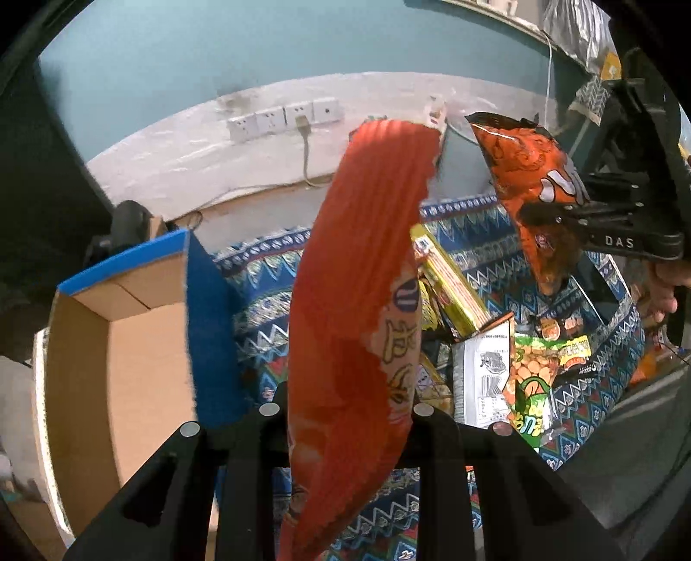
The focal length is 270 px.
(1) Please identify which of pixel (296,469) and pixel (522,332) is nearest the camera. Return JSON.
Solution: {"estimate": "pixel (296,469)"}
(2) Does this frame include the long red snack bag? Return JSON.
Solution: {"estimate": true}
